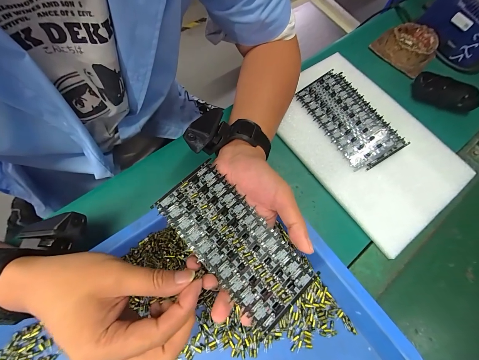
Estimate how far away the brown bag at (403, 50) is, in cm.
43.4
